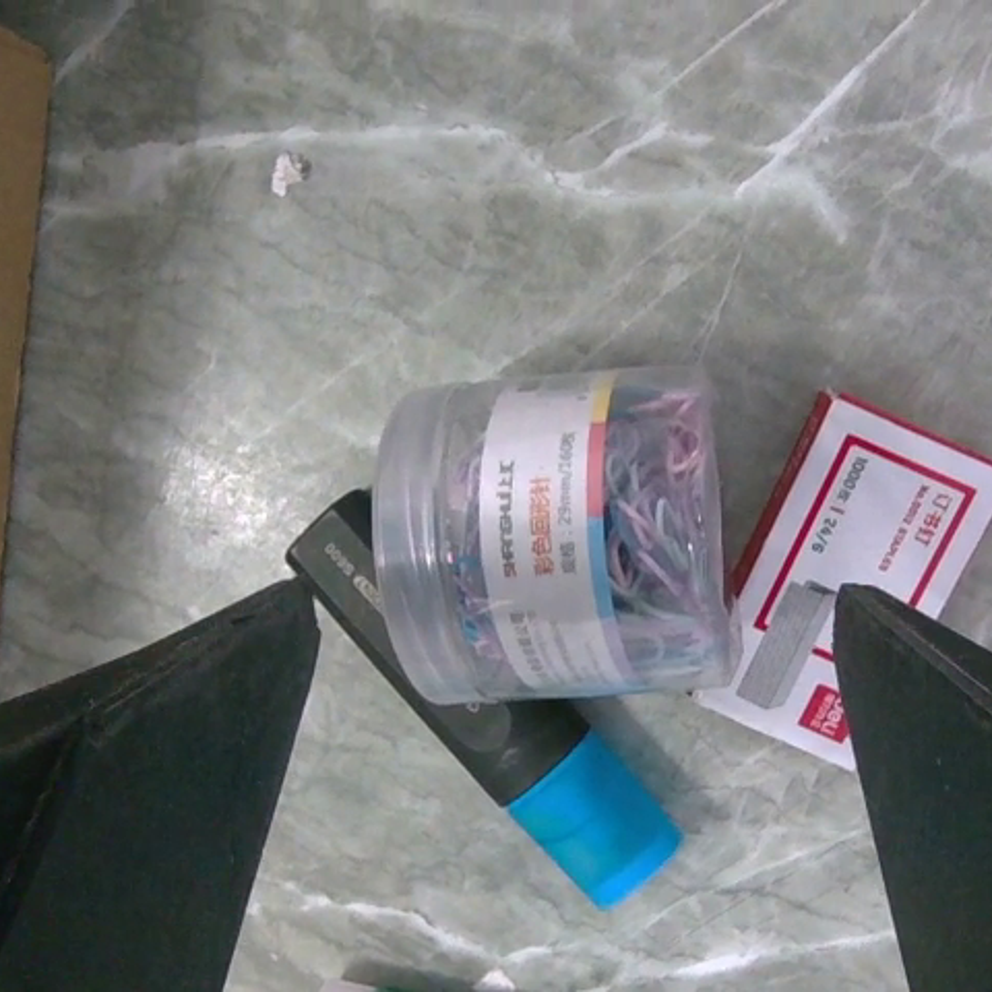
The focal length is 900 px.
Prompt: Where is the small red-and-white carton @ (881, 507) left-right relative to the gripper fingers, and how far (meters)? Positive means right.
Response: 0.058

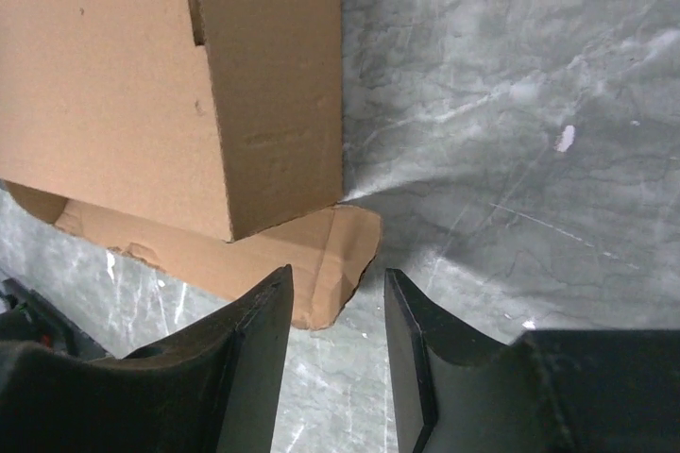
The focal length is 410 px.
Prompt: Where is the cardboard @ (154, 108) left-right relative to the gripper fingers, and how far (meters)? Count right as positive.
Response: -0.063

